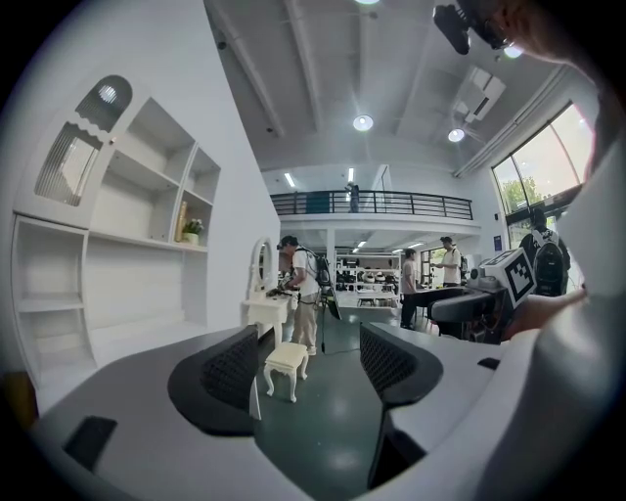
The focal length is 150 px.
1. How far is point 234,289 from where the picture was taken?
146.0 cm
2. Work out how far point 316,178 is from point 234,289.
489.2 cm
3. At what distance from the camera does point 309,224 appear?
465.1 cm
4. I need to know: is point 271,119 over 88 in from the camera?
yes
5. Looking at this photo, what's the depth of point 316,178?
510.3 cm
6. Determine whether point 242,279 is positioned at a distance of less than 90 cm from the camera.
no
